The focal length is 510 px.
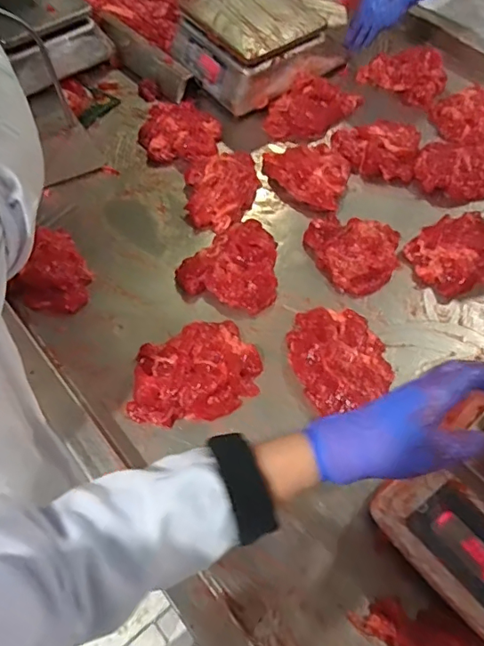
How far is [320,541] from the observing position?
569 millimetres

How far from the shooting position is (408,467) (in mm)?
352

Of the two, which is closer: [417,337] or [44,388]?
[44,388]

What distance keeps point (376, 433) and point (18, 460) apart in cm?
38.7

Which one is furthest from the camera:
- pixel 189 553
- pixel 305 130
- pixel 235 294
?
pixel 305 130

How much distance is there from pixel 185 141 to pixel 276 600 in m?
0.696

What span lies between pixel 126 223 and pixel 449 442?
0.597 metres

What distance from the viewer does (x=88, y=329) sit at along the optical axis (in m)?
0.698

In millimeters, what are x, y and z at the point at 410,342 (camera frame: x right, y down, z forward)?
(234, 27, 709)

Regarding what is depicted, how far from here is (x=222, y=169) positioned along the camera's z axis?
80.9cm

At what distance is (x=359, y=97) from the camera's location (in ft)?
3.078

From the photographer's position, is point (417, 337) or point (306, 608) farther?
point (417, 337)

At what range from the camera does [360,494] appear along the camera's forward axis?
593 mm

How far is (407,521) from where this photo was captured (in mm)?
527

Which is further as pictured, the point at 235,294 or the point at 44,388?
the point at 235,294

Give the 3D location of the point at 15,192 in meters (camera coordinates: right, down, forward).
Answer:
(-0.187, -0.108, 0.421)

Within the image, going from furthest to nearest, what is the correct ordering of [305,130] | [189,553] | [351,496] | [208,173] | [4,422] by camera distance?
1. [305,130]
2. [208,173]
3. [351,496]
4. [4,422]
5. [189,553]

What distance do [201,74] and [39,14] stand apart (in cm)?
32.2

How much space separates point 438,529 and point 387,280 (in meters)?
0.356

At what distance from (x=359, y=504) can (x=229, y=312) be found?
298 millimetres

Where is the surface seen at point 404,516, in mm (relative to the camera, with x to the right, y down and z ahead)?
(168, 200, 527)

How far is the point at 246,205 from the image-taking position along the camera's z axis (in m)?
0.806

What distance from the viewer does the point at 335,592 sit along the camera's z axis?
548mm
